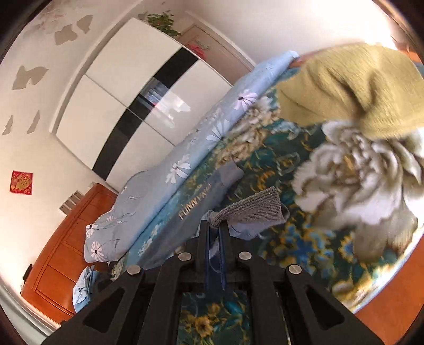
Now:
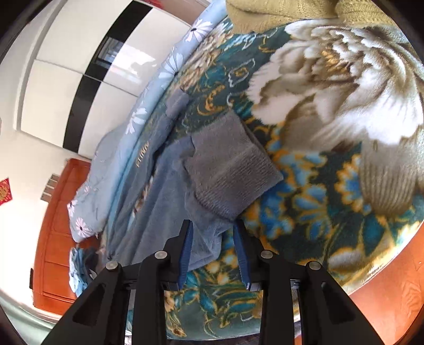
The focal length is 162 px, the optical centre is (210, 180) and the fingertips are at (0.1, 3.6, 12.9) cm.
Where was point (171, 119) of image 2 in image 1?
[226, 188]
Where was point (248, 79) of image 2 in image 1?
[294, 172]
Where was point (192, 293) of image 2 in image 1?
[235, 319]
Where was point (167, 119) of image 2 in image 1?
[224, 187]
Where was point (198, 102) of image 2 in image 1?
[251, 179]
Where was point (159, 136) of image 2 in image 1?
[216, 200]
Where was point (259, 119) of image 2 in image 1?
[299, 206]
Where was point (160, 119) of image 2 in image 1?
[217, 186]
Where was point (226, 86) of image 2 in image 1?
[276, 173]
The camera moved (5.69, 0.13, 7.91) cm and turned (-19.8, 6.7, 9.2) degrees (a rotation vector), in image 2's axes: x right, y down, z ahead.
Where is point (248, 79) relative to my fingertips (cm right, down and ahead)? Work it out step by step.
Same point in image 1: (294, 172)
Lens distortion: too large to triangulate
Depth ~ 16.2 cm
Right of the camera ~ 4.6 cm
Down from the camera ~ -12.2 cm
Offset = (right, down, depth) - fingertips = (4.6, -12.2, 16.2) - (0.1, 3.6, 12.9) = (4.5, -15.8, 3.3) cm
Between the fingers? no
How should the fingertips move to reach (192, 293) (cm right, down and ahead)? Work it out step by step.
Same point in image 1: (235, 319)
Lens distortion: too large to triangulate
Depth ~ 14.0 cm
Right of the camera ~ -1.9 cm
Down from the camera ~ 11.9 cm
Offset = (right, down, depth) - fingertips = (-1.9, 11.9, 14.0) - (0.1, 3.6, 12.9) = (-2.0, 8.3, 1.1) cm
Between the fingers? no
